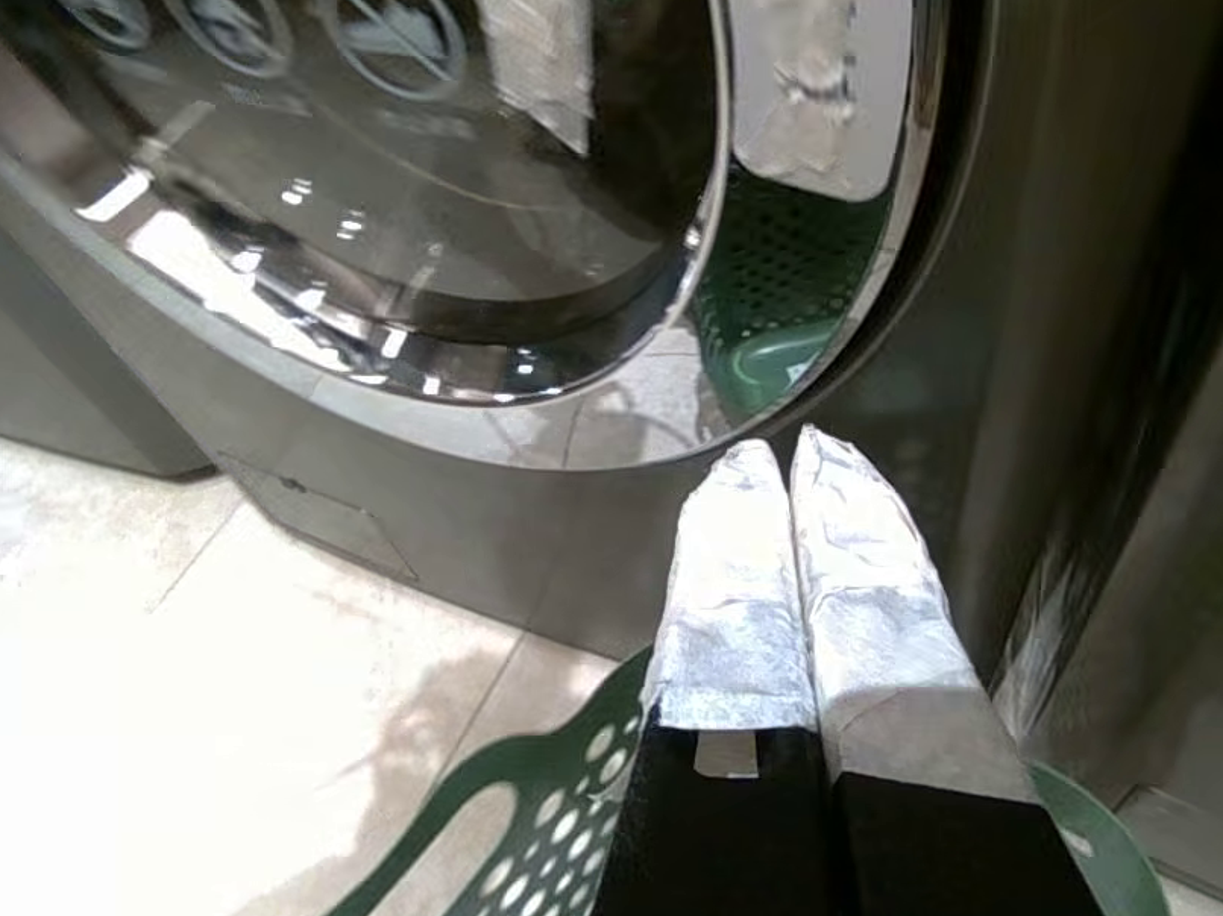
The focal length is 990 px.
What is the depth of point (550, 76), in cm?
35.9
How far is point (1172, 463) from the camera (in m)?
0.398
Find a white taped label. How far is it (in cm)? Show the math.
Pixel: (818, 9)
Edge pixels: (735, 80), (908, 80)
Size in pixels = 908 − 735 = 173 px
True size ≈ 5.2 cm
Depth = focal length × true size / size in pixels = 990 × 5.2 / 173 = 29.8 cm
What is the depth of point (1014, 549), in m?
0.518
